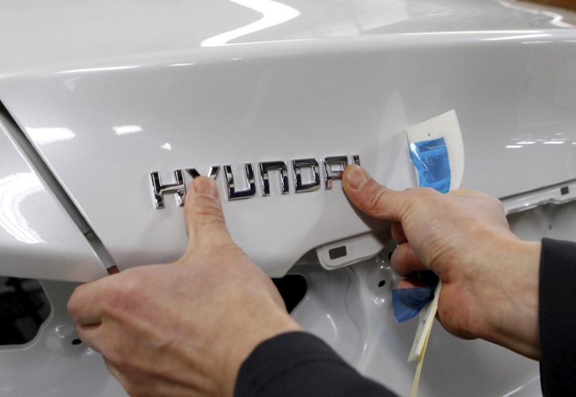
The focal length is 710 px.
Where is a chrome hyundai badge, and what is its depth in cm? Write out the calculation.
Position in the image: (279, 167)
Opposite edges: (153, 189), (358, 165)
Size in the image = sqrt((358 - 153)^2 + (189 - 165)^2) = 206 px
Physical size: about 15.0 cm
Depth = focal length * physical size / size in the image = 710 * 15.0 / 206 = 51.7 cm
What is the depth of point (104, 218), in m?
0.472
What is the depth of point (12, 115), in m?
0.464
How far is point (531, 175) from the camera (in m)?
0.615
